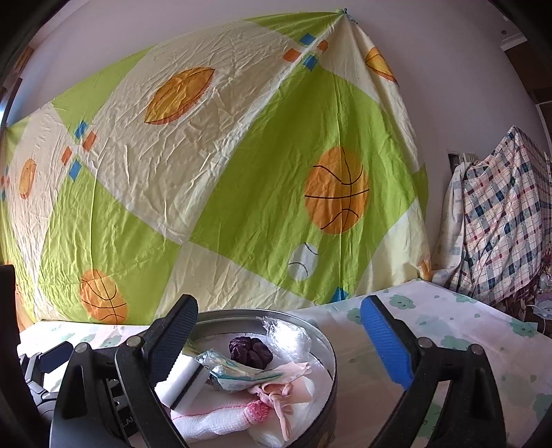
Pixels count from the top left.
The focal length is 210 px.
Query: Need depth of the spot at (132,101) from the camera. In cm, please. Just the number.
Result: 29.4
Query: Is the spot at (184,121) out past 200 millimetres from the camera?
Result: yep
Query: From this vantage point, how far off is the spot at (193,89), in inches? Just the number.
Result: 12.3
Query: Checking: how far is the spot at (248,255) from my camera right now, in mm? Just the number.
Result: 391
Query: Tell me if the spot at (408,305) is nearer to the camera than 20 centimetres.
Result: nope
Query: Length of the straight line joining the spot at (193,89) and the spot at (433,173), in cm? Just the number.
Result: 58.3
